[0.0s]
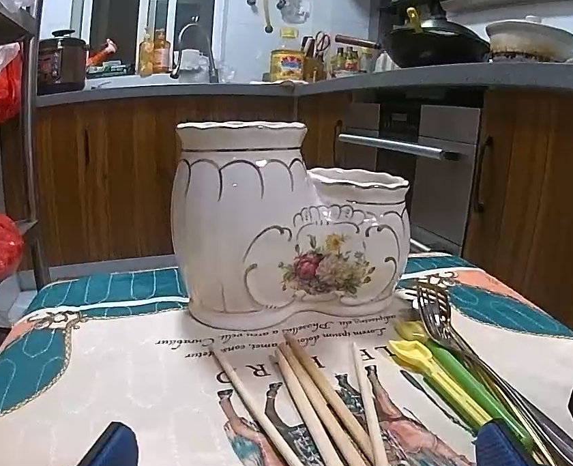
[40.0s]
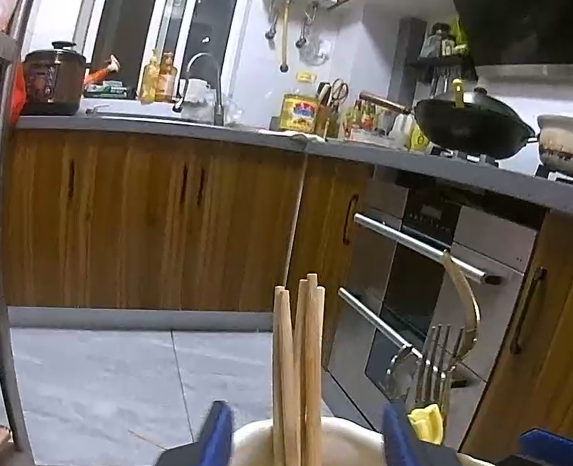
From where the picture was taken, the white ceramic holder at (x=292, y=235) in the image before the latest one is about 10.2 inches away.
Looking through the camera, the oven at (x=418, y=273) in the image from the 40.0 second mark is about 35.2 inches away.
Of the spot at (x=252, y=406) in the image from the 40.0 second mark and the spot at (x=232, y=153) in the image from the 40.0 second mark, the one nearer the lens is the spot at (x=252, y=406) in the image from the 40.0 second mark.
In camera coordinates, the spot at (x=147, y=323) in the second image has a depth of 60.5 inches.
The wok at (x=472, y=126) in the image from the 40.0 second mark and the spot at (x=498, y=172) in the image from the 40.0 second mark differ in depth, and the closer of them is the spot at (x=498, y=172) in the image from the 40.0 second mark.
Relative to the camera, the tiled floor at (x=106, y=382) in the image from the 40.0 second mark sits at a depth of 46.3 inches.
